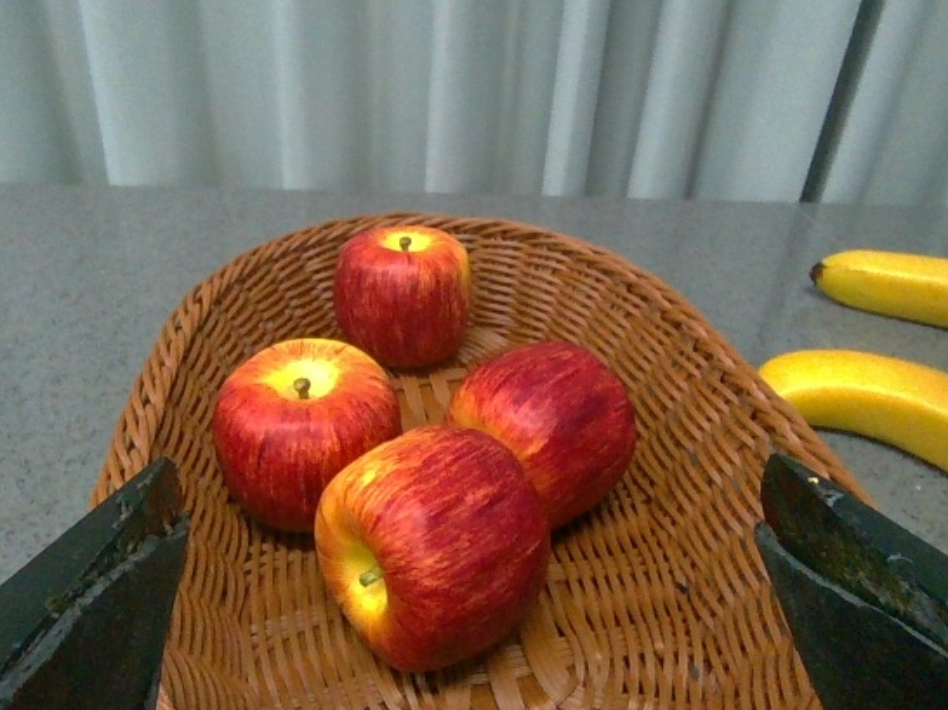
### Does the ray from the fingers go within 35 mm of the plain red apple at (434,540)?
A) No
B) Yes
A

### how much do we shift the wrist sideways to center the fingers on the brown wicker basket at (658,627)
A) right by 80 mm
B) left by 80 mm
A

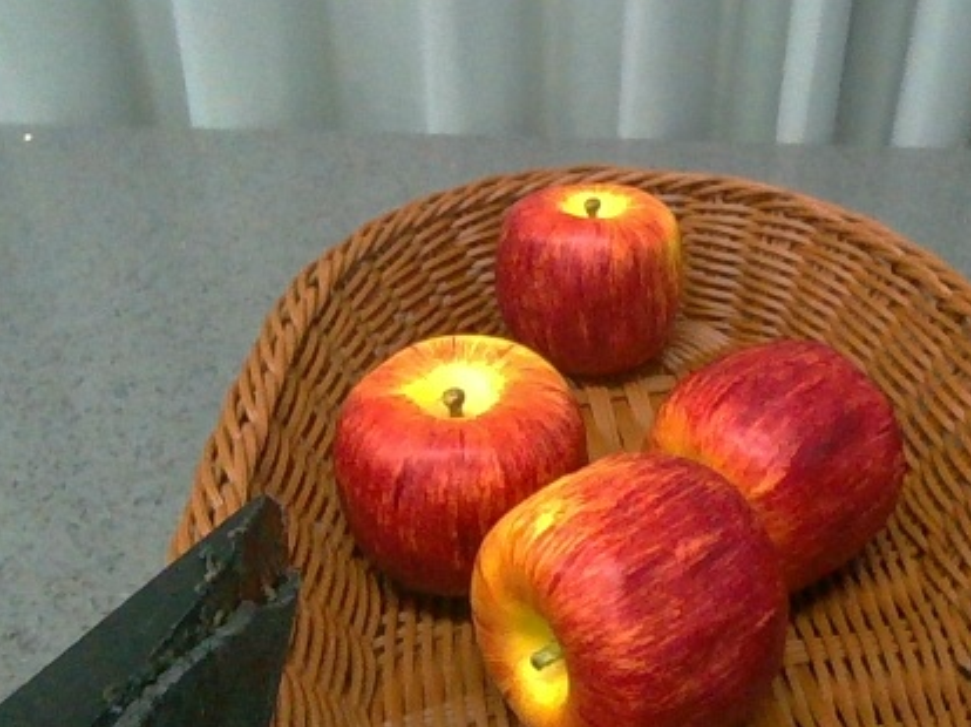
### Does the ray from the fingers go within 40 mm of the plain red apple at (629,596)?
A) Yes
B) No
B

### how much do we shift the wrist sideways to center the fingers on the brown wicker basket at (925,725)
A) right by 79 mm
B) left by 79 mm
A

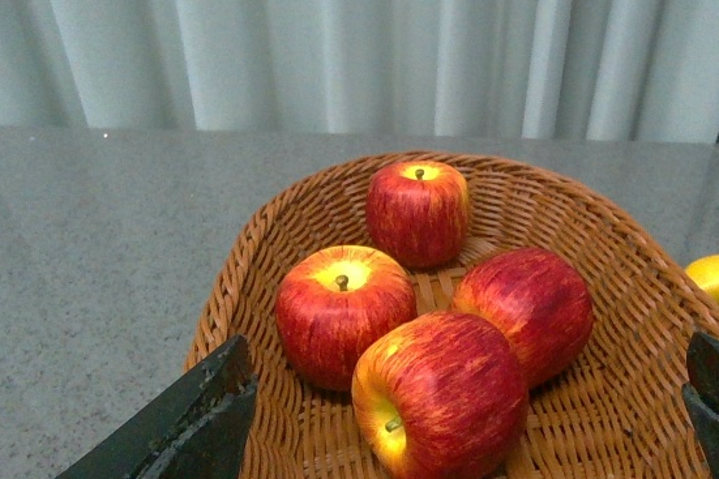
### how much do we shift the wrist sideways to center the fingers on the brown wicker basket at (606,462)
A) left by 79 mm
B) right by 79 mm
B

